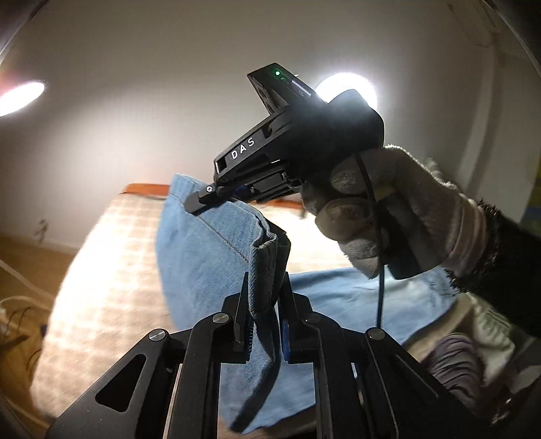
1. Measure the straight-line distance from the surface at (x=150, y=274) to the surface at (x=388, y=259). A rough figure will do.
Around 32 centimeters.
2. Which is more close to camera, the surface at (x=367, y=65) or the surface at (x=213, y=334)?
The surface at (x=213, y=334).
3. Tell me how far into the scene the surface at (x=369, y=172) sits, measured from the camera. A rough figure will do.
Around 10 centimeters.
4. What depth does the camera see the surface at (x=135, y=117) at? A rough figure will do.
Around 43 centimeters.
